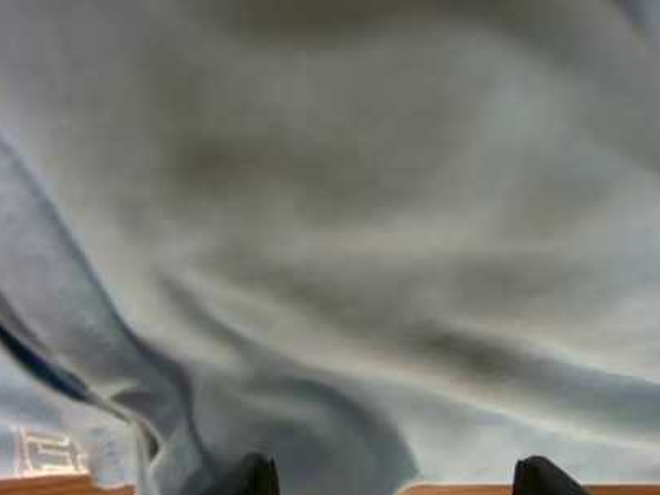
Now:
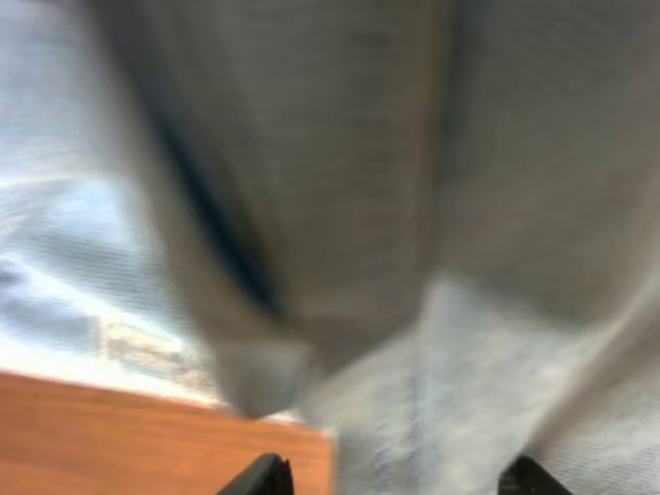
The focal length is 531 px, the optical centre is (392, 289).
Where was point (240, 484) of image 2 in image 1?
on the gripper
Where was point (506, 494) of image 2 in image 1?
on the gripper
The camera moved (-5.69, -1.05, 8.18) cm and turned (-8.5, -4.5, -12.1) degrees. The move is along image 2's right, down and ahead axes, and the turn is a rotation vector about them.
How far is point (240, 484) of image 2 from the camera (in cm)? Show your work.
In image 1: it moves with the camera, so can't triangulate
Depth ≈ 7.8 cm
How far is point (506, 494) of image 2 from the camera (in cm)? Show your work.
In image 1: it moves with the camera, so can't triangulate
Depth ≈ 9.1 cm
